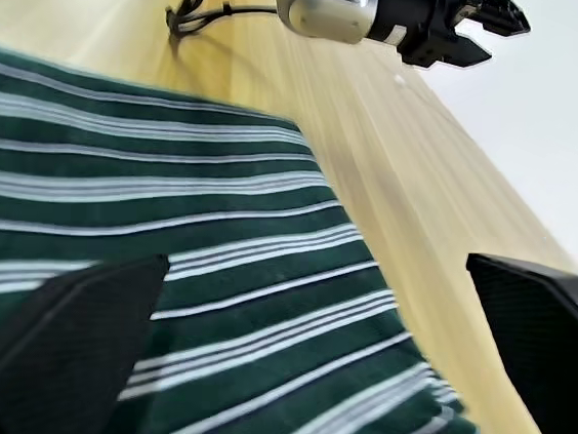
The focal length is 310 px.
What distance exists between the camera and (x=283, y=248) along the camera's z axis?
0.193 metres

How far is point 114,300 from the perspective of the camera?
70mm

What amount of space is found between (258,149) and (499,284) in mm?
204

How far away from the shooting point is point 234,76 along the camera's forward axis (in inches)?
12.52

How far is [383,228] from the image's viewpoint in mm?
289

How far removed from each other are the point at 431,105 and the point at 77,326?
71.4 centimetres

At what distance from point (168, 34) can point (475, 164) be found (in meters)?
0.513

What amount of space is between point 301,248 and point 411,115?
437mm

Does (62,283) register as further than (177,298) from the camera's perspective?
No

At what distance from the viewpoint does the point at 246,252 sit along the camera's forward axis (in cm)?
17.7

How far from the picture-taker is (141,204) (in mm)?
166

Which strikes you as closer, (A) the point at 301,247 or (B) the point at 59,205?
(B) the point at 59,205

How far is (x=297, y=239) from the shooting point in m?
0.205

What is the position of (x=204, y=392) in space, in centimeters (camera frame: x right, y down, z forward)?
(-3.4, 6.9, 11.9)

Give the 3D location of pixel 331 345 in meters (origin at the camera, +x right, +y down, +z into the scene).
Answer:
(0.023, 0.070, 0.164)

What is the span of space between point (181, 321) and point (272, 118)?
21.5 cm

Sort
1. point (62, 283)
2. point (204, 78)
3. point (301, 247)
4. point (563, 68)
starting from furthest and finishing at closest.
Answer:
point (563, 68) > point (204, 78) > point (301, 247) > point (62, 283)

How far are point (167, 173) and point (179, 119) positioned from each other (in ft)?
0.191

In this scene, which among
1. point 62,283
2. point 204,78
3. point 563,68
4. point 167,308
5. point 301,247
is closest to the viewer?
point 62,283

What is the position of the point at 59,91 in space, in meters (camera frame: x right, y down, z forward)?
(-0.132, -0.071, 0.185)

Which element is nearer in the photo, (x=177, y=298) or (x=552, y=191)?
(x=177, y=298)

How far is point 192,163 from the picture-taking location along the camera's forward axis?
20.7 cm

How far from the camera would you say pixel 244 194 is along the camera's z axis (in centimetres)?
21.1
